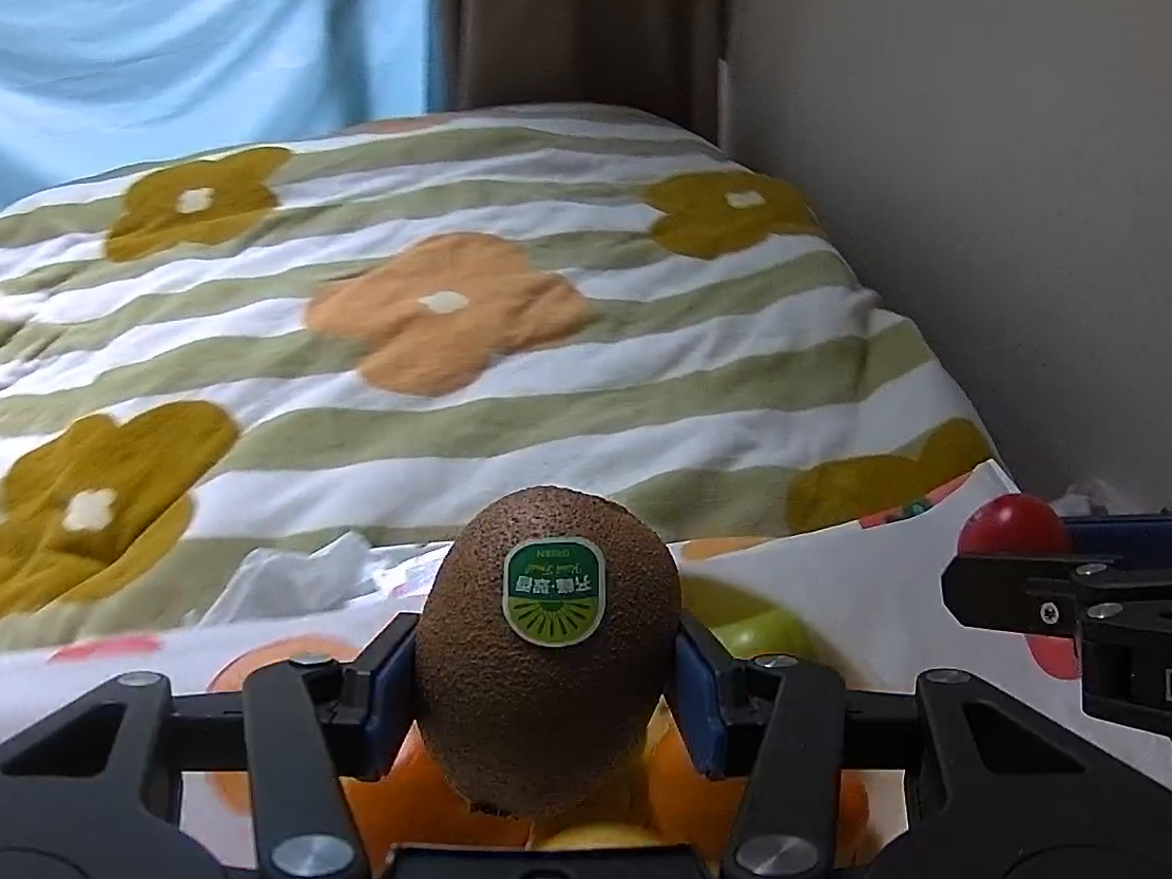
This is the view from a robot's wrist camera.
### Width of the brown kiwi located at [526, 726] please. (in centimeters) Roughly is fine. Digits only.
4

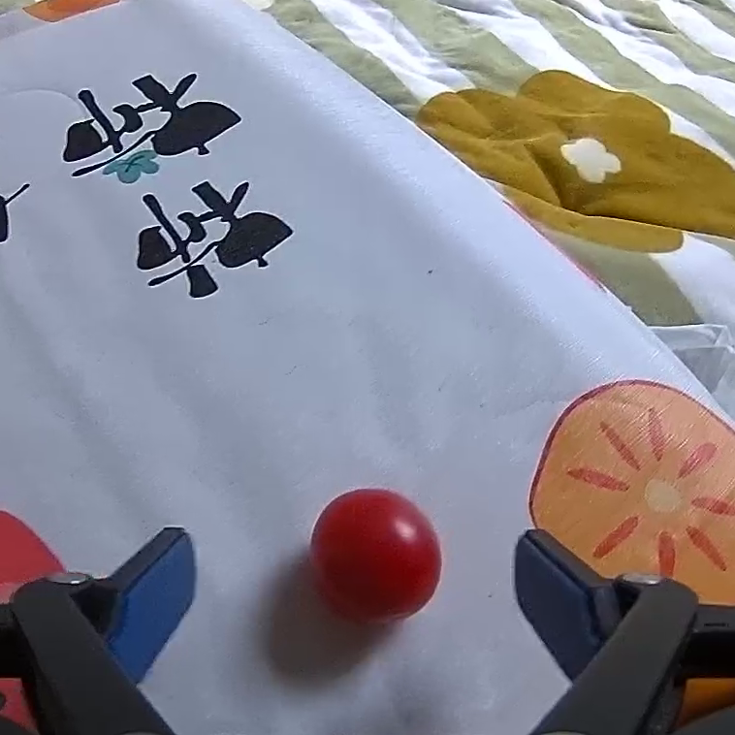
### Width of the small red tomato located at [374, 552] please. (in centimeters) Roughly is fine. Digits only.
3

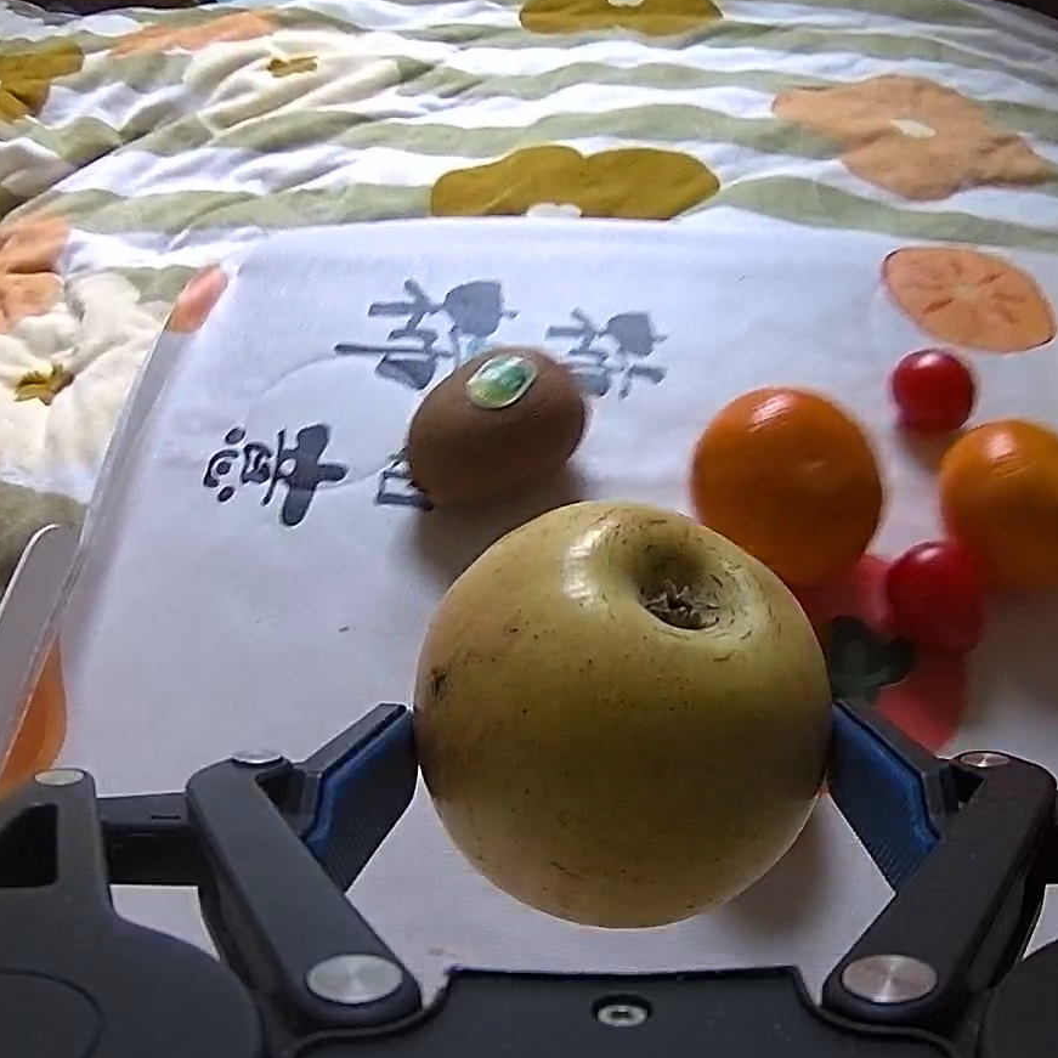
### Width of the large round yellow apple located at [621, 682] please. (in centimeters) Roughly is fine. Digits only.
6

